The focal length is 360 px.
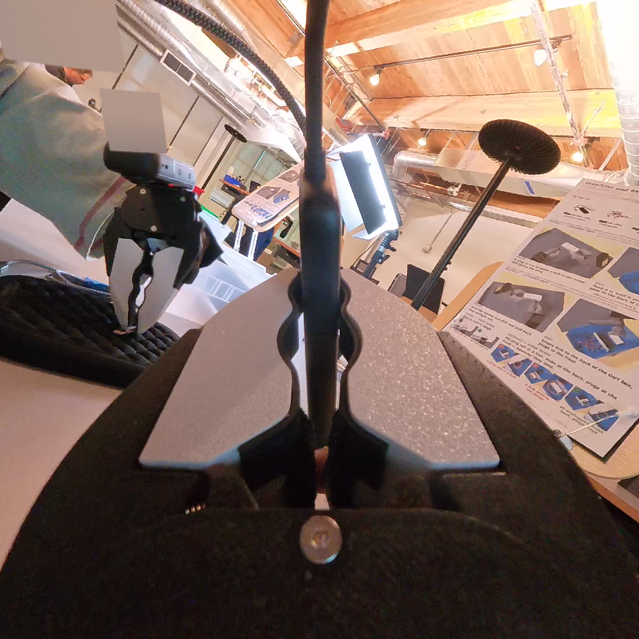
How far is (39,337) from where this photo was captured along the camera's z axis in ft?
0.87

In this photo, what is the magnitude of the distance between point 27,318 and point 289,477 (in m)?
0.28

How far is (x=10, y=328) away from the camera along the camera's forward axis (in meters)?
0.26

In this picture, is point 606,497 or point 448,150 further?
point 448,150

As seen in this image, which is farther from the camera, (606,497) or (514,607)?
(606,497)

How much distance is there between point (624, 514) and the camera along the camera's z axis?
141.4 centimetres

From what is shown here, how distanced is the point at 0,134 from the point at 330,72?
5394 mm

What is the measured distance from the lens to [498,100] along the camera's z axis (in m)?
3.57

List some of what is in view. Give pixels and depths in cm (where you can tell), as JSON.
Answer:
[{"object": "thick black cable", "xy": [316, 100]}, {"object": "printed instruction sheet", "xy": [611, 306], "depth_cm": 50.8}]

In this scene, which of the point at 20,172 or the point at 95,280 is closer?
the point at 20,172

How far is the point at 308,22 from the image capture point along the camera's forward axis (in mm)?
73

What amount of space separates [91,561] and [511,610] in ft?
0.18

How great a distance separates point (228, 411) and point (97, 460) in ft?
0.08

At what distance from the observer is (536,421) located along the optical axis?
0.241 feet

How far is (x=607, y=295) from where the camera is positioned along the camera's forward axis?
0.52 metres

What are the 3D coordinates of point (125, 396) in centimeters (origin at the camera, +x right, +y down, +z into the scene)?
(-4.1, 1.6, 7.7)

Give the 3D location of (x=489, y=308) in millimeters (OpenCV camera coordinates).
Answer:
(294, -24, 613)

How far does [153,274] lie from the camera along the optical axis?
365 mm
